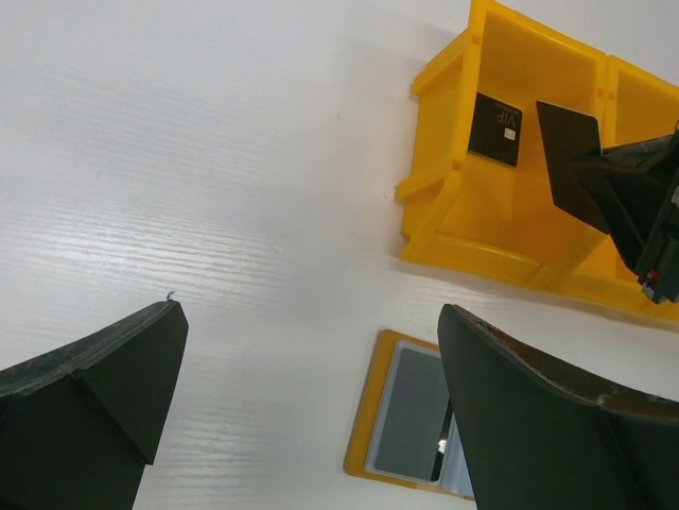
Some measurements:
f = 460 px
### If I'm looking through this camera, how far away is the surface at (x=357, y=247)? Answer in metres. Leave out the unit.
0.341

### How far back from the lens is the surface at (x=170, y=249)? Answer in metres. Leave out the unit.
0.294

### Let me know the depth of the surface at (x=447, y=445). Answer in metres. Leave out the unit.
0.339

### The surface at (x=447, y=445) is how far from the surface at (x=170, y=249)? Answer in metres. Leave out the unit.
0.242

### What depth does the camera see the surface at (x=300, y=448) at? Answer in metres. Leave out the unit.
0.307

